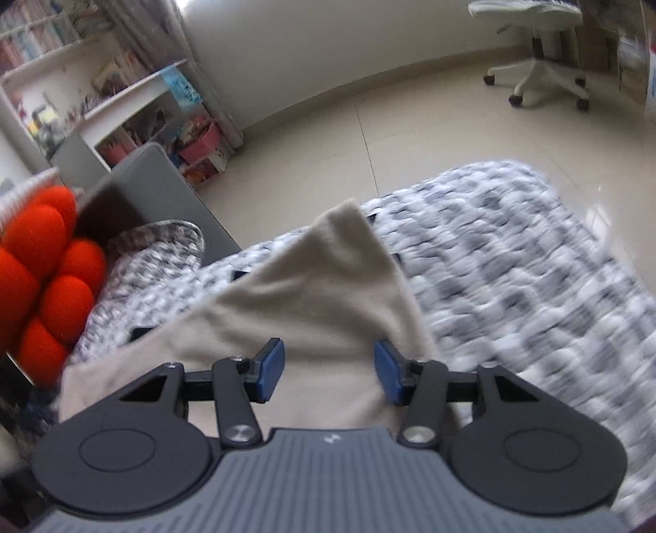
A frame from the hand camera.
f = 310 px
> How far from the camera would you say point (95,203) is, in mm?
about 459 mm
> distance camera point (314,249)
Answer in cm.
about 19.8 cm
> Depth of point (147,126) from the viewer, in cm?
about 139.5 cm
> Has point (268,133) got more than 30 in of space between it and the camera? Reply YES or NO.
YES
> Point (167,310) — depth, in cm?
about 31.1 cm
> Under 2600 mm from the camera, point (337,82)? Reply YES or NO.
YES
